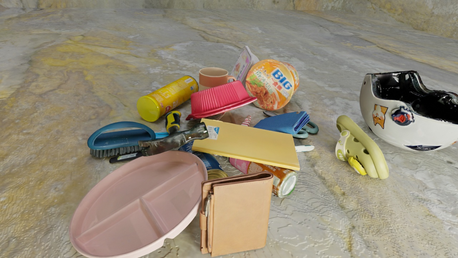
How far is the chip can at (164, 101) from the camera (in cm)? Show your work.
Edge pixels: (139, 113), (198, 84)
Actual span parallel to the image plane: about 18.8 cm
Span in pixels = sqrt((198 - 139)^2 + (113 - 84)^2) = 66 px
Focal length: about 330 px
Depth = focal length * actual span / span in pixels = 330 * 18.8 / 66 = 94.0 cm
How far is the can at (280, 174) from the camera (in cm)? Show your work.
Edge pixels: (229, 161), (297, 177)
Actual span parallel to the image plane: about 14.0 cm
Span in pixels = sqrt((297 - 229)^2 + (177 - 161)^2) = 70 px
Depth = focal length * actual span / span in pixels = 330 * 14.0 / 70 = 66.0 cm
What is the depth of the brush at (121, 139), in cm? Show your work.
Edge pixels: (87, 144), (155, 133)
Actual span parallel to the image plane: about 15.0 cm
Span in pixels = sqrt((155 - 87)^2 + (144 - 133)^2) = 69 px
Depth = focal length * actual span / span in pixels = 330 * 15.0 / 69 = 71.7 cm
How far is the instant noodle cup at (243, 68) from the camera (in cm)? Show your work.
Edge pixels: (251, 52), (236, 80)
Actual span parallel to the image plane: about 10.8 cm
Span in pixels = sqrt((251 - 236)^2 + (80 - 52)^2) = 32 px
Depth = focal length * actual span / span in pixels = 330 * 10.8 / 32 = 111.4 cm
